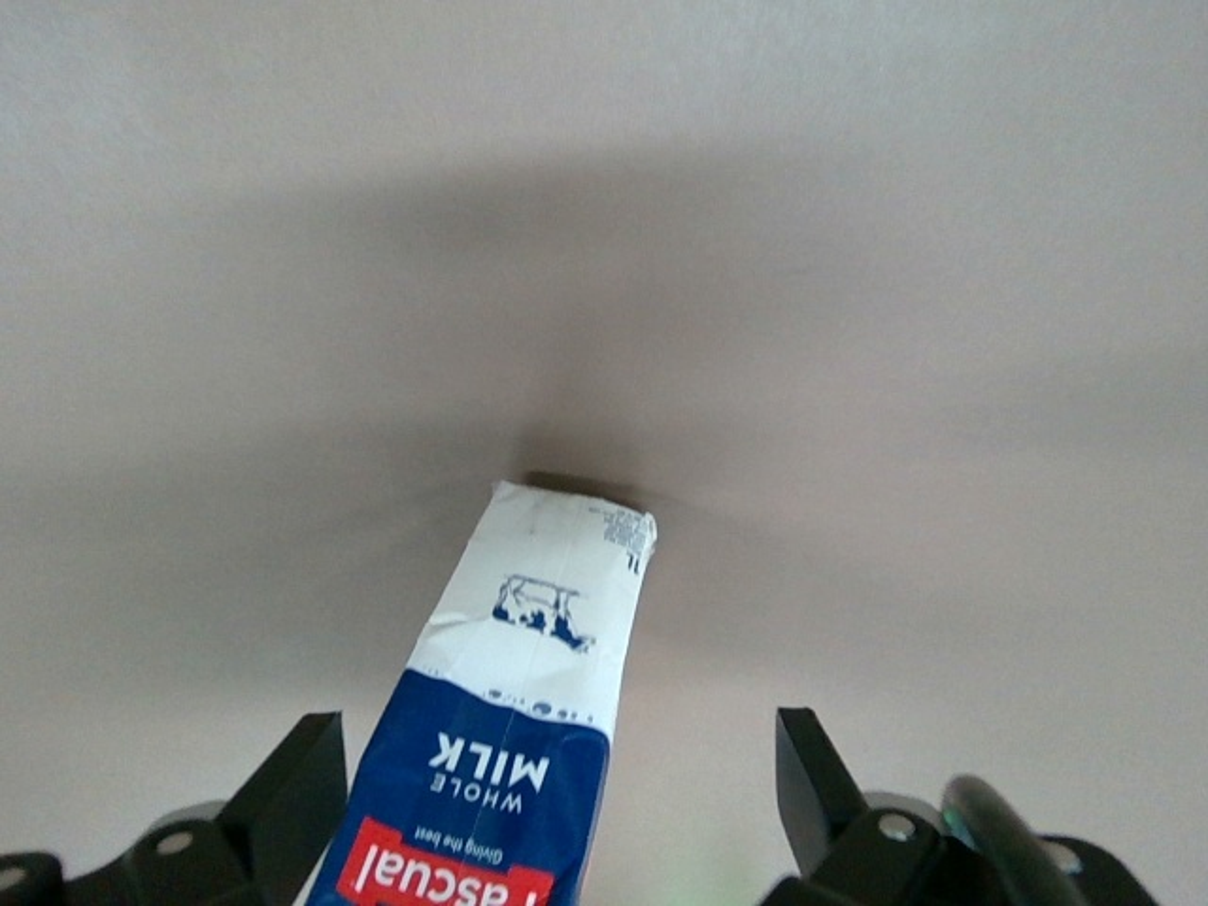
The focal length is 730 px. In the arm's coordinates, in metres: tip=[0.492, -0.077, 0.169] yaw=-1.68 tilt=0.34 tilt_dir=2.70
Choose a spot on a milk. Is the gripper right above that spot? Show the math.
Milk: pixel (538, 644)
Where the gripper would land: (624, 425)
Gap right in the image ≈ -0.015 m
Gap up in the image ≈ -0.021 m
Image right, in the arm's axes = (cos(yaw), sin(yaw)) = (cos(-1.68), sin(-1.68)) = (-0.109, -0.994)
Image up, in the arm's axes = (-sin(yaw), cos(yaw)) = (0.994, -0.109)
Move = gap right · image right + gap up · image up = -0.015 · (-0.109, -0.994) + (-0.021) · (0.994, -0.109) = (-0.019, 0.017) m
Target = tip + move = (0.492, -0.077) + (-0.019, 0.017) = (0.473, -0.060) m
Distance to move = √((-0.019)² + 0.017²) = 0.025 m
Lined up (within 0.02 m)? 0.025 ≥ 0.02, so no
